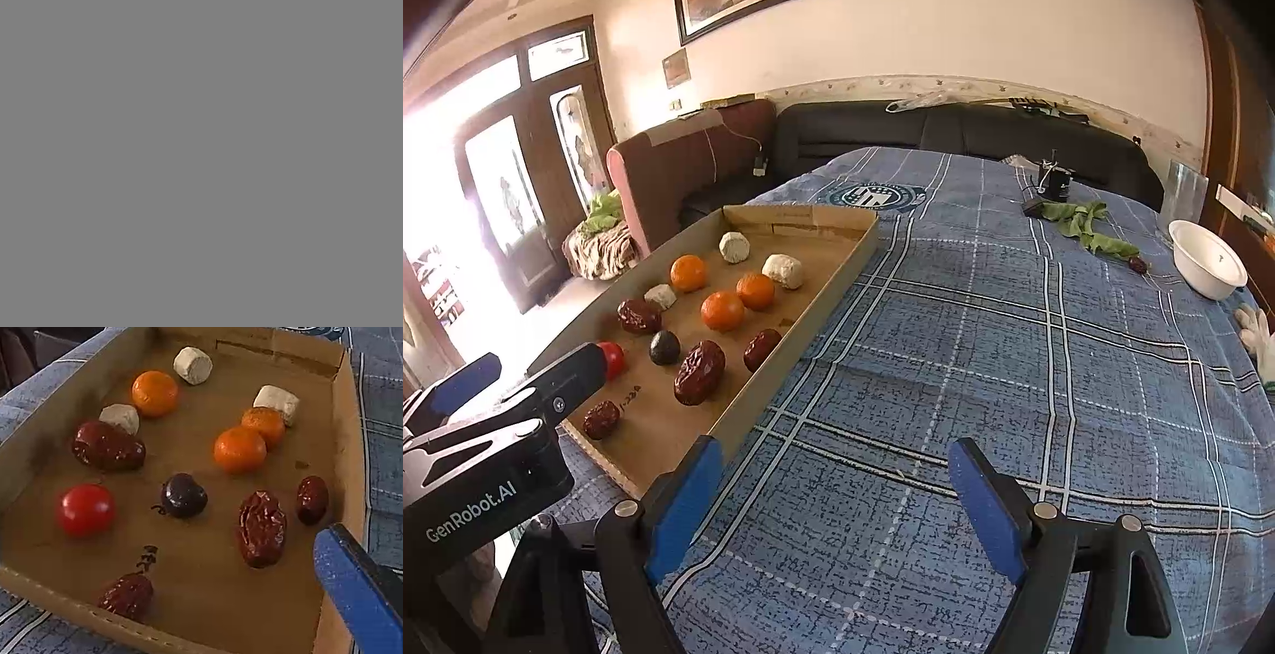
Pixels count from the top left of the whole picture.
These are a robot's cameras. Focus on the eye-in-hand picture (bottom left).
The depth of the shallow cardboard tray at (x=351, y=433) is 250 mm.
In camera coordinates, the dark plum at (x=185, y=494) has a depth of 212 mm.
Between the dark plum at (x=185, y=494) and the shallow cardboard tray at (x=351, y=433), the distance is 129 mm.
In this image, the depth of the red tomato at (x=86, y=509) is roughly 192 mm.
